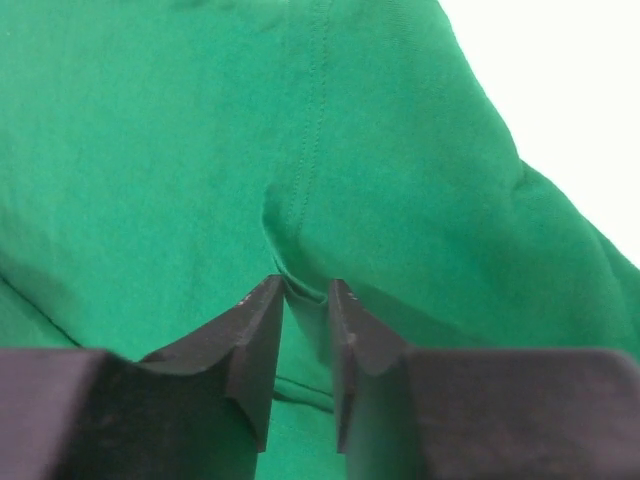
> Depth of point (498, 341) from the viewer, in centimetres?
about 14.6 centimeters
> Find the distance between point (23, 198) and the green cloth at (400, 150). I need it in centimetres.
about 29.8 centimeters
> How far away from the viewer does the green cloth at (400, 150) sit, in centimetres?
about 15.4 centimeters
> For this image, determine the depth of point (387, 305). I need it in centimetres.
about 16.4 centimeters
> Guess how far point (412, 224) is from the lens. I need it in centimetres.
about 15.5 centimeters
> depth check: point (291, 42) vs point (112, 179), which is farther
point (112, 179)
